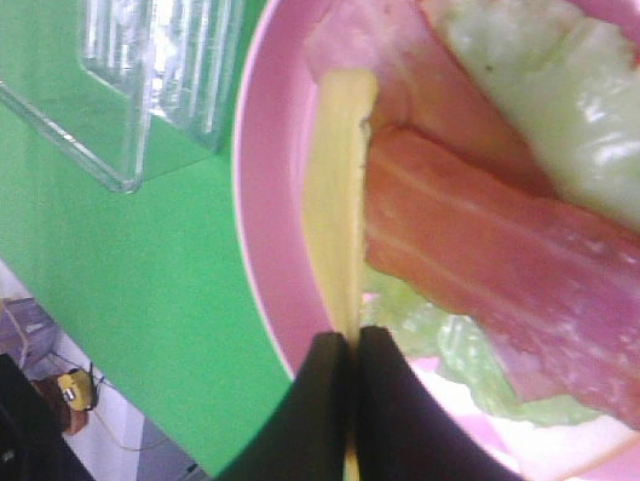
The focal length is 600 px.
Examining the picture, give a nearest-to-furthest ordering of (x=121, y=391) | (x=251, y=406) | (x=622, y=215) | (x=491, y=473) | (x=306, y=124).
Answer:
(x=491, y=473)
(x=622, y=215)
(x=306, y=124)
(x=251, y=406)
(x=121, y=391)

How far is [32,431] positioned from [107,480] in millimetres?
679

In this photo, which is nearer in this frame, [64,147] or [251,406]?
[64,147]

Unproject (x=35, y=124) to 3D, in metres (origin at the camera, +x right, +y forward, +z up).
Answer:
(-0.127, 0.276, 0.052)

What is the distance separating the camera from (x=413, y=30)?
0.157m

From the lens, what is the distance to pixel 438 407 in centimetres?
8.8

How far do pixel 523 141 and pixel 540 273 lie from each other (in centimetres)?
3.3

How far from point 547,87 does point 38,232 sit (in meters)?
0.385

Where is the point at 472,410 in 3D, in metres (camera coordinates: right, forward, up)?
(0.052, 0.209, -0.058)

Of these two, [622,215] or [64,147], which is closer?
[622,215]

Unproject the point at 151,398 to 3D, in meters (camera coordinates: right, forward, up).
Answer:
(-0.104, 0.385, -0.097)

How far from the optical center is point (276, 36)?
19.7 centimetres

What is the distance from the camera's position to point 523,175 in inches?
5.99

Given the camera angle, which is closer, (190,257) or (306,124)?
(306,124)

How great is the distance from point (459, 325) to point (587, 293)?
0.139 ft

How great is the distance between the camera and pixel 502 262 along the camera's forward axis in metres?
0.157

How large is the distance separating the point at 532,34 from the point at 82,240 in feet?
1.062

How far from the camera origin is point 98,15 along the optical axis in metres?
0.306

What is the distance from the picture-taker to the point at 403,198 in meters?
0.172

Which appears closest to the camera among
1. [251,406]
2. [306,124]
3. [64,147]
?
[306,124]

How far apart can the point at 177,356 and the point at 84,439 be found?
0.837 m

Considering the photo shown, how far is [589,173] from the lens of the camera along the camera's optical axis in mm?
142

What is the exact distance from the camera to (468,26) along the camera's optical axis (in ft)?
0.493
